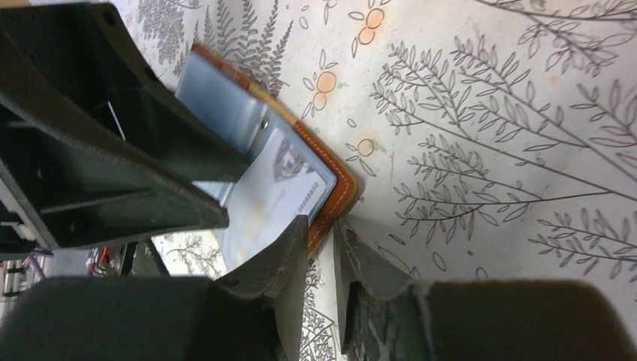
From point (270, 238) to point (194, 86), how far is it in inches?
4.50

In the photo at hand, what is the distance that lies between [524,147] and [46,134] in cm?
18.2

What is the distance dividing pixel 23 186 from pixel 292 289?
0.119 meters

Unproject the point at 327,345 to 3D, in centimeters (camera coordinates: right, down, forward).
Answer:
(0.3, 7.7, 15.6)

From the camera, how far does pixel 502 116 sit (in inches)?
4.30

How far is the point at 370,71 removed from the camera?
0.479 ft

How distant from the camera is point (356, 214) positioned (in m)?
0.148

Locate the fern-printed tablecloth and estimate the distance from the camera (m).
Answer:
[488, 113], 0.112 m

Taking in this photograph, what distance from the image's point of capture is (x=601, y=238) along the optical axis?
0.091m

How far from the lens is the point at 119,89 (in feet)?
0.572

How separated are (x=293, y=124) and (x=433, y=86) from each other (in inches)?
3.00

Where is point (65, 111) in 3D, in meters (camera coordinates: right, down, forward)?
(-0.104, -0.029, 0.130)

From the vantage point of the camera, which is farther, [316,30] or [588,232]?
[316,30]

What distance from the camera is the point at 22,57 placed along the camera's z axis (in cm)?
12.5

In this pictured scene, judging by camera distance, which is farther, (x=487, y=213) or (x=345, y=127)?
(x=345, y=127)

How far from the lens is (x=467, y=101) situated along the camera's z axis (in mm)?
117

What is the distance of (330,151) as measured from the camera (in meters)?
0.160

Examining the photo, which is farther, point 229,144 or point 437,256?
point 229,144
